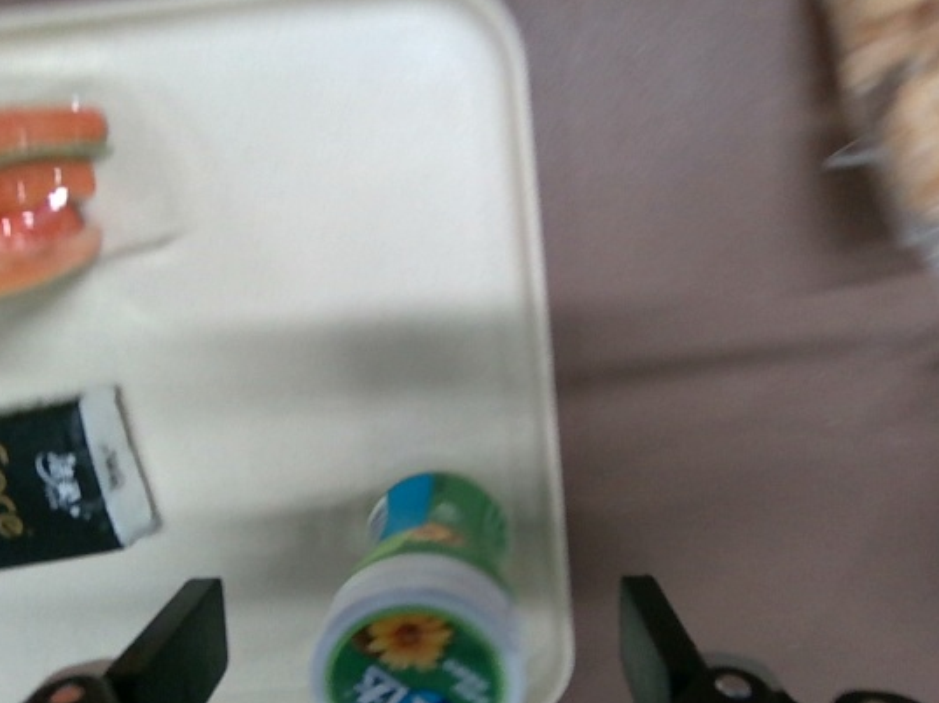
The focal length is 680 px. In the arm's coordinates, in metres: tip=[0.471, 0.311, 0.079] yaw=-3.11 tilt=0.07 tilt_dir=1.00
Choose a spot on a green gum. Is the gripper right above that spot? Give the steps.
Green gum: at (417, 642)
Going straight down, the gripper lands at: (455, 455)
Error right in the image ≈ -0.004 m
Error up in the image ≈ -0.020 m
Image right, in the arm's axes = (cos(yaw), sin(yaw)) = (cos(-3.11), sin(-3.11)) = (-1.000, -0.032)
Image up, in the arm's axes = (-sin(yaw), cos(yaw)) = (0.032, -1.000)
Move = error right × image right + error up × image up = -0.004 × (-1.000, -0.032) + (-0.020) × (0.032, -1.000) = (0.003, 0.020) m
Target = tip + move = (0.471, 0.311) + (0.003, 0.020) = (0.474, 0.331) m
Length of the move = √(0.003² + 0.020²) = 0.02022 m
Lined up (within 0.02 m)? 0.02022 ≥ 0.02, so no
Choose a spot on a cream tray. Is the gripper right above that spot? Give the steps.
Cream tray: at (343, 194)
Going straight down, the gripper lands at: (455, 455)
Error right in the image ≈ -0.034 m
Error up in the image ≈ 0.091 m
Image right, in the arm's axes = (cos(yaw), sin(yaw)) = (cos(-3.11), sin(-3.11)) = (-1.000, -0.032)
Image up, in the arm's axes = (-sin(yaw), cos(yaw)) = (0.032, -1.000)
Move = error right × image right + error up × image up = -0.034 × (-1.000, -0.032) + 0.091 × (0.032, -1.000) = (0.037, -0.090) m
Target = tip + move = (0.471, 0.311) + (0.037, -0.090) = (0.508, 0.221) m
Length of the move = √(0.037² + (-0.090)²) = 0.097 m
Lined up (within 0.02 m)? 0.097 ≥ 0.02, so no
